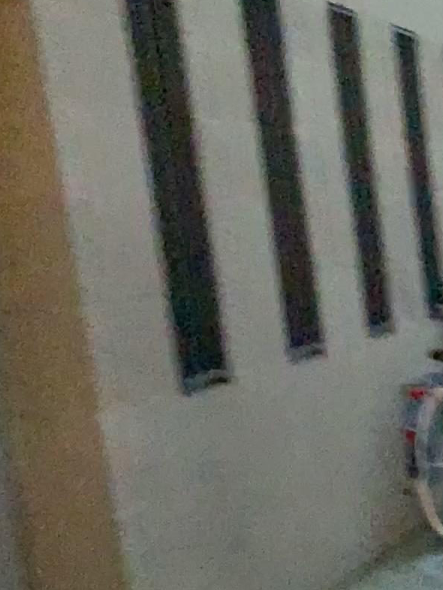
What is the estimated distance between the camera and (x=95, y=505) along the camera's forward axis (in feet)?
11.0

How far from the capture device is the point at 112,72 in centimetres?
368

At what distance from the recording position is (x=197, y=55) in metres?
4.22

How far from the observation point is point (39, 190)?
3.33 meters

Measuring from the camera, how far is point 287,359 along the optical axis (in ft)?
15.3

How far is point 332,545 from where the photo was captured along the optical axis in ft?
15.7

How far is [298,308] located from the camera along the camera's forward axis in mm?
4843

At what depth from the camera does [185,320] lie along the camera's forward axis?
3991 mm
